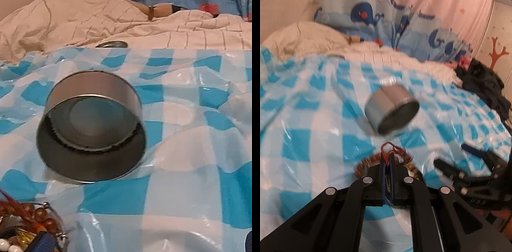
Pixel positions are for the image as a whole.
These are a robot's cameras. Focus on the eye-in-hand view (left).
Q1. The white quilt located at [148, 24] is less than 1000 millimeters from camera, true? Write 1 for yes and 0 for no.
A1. 1

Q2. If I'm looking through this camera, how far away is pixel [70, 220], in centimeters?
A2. about 17.5 centimeters

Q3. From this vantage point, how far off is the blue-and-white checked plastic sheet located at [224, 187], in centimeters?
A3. about 17.1 centimeters

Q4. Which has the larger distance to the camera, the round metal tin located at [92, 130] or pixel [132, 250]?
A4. the round metal tin located at [92, 130]

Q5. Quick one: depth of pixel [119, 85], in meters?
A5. about 0.203 meters

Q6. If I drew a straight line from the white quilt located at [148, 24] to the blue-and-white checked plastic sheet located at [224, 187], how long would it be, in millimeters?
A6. about 766 millimeters

